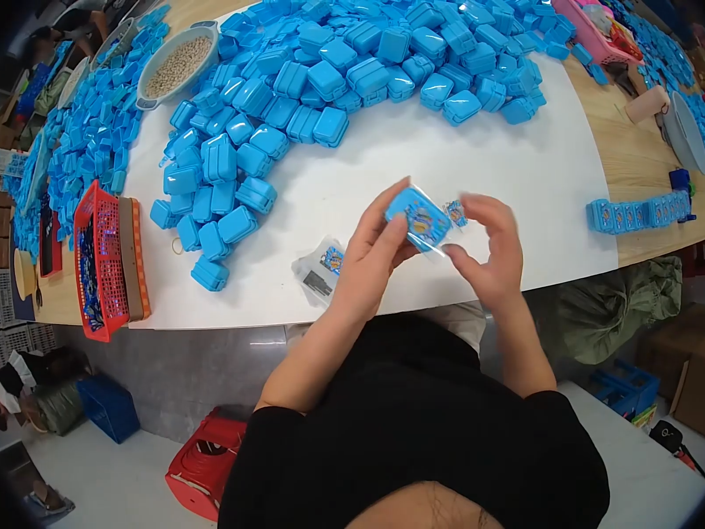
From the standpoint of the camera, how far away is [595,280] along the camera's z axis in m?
0.574

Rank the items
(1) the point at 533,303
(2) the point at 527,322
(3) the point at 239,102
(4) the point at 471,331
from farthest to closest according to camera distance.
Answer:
(1) the point at 533,303 > (4) the point at 471,331 > (3) the point at 239,102 > (2) the point at 527,322

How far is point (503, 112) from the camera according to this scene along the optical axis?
0.367 m

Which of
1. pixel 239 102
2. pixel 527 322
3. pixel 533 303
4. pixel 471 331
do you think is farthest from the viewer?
pixel 533 303

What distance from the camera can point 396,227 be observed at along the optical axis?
24.7cm

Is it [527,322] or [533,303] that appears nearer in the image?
[527,322]

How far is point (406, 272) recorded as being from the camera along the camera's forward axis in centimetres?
39.6

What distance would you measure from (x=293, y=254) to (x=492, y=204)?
0.304m

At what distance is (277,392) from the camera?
31.7 centimetres

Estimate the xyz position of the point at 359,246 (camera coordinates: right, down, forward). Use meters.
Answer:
(0.007, -0.018, 0.267)

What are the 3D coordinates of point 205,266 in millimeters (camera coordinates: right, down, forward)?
(-243, 4, 400)

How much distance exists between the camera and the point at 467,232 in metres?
0.391

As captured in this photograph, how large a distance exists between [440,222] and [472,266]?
0.192ft

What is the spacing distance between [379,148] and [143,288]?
0.540m

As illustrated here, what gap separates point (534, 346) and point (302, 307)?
13.62 inches

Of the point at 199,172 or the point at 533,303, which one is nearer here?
the point at 199,172

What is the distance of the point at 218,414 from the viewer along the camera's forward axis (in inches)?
46.27

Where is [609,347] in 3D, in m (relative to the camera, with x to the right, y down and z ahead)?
(0.864, 0.285, 0.567)

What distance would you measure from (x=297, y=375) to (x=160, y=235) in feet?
1.356

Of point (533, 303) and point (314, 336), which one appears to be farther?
point (533, 303)

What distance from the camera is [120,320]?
367 millimetres

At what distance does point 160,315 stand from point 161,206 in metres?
0.228

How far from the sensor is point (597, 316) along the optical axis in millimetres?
569
